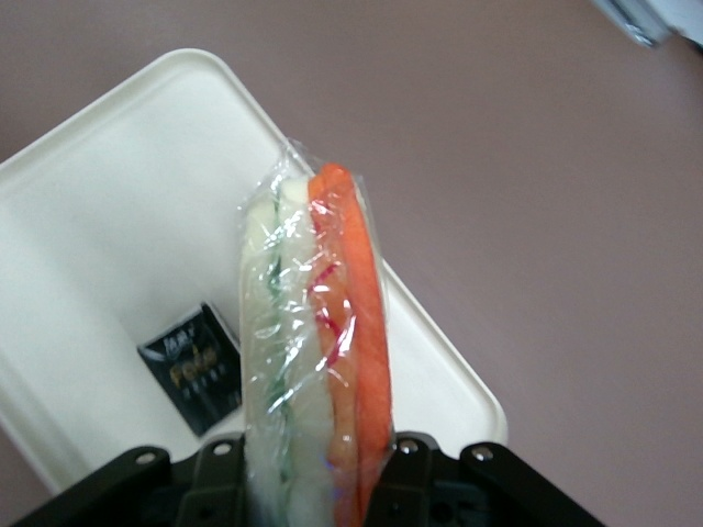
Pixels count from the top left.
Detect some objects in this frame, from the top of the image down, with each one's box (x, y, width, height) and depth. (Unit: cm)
- white tray: [0, 49, 506, 443]; 30.6 cm
- black packet: [137, 304, 105, 133]; 27.6 cm

